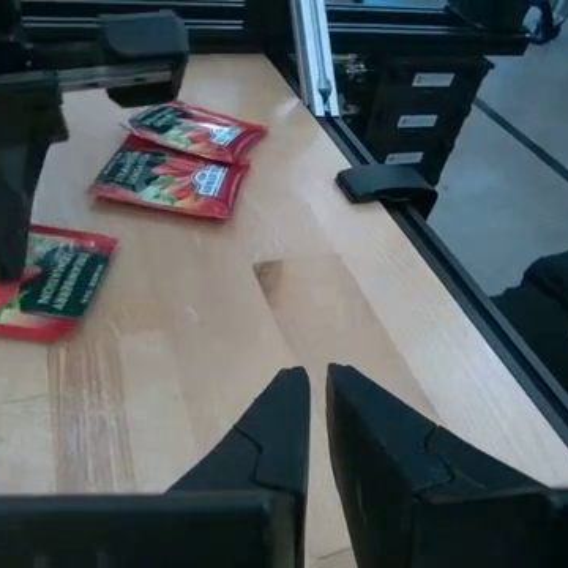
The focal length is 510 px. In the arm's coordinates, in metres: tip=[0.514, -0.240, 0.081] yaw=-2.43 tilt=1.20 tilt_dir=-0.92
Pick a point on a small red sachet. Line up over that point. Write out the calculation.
Small red sachet: pixel (188, 128)
Going straight down, the gripper lands at: (262, 530)
Gap right in the image: about -0.049 m
Gap up in the image: about 0.231 m
Image right, in the arm's axes = (cos(yaw), sin(yaw)) = (cos(-2.43), sin(-2.43)) = (-0.757, -0.653)
Image up, in the arm's axes = (-sin(yaw), cos(yaw)) = (0.653, -0.757)
Move = gap right * image right + gap up * image up = -0.049 * (-0.757, -0.653) + 0.231 * (0.653, -0.757) = (0.188, -0.143) m
Goal = tip + move = (0.514, -0.240) + (0.188, -0.143) = (0.702, -0.383) m
Length of the move = sqrt(0.188^2 + (-0.143)^2) = 0.236 m
Lined up already (within 0.02 m)? 0.236 >= 0.02, so no
